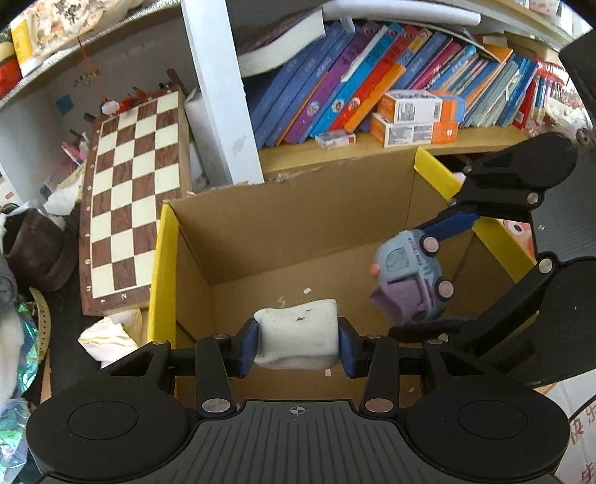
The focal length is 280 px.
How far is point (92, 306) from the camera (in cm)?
23.4
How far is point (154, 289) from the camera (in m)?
0.15
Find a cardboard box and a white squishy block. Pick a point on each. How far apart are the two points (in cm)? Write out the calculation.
Cardboard box: pixel (387, 133), depth ~ 36.0 cm
White squishy block: pixel (298, 337), depth ~ 13.0 cm
Offset in the image plane ~ 25.3 cm
Depth offset = 36.0 - 13.0 = 23.0 cm
Straight-line distance = sqrt(offset in the image plane**2 + depth offset**2) = sqrt(25.3**2 + 23.0**2) = 34.2 cm
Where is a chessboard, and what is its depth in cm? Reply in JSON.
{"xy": [137, 168], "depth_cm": 27.0}
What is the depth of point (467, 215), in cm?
14.7
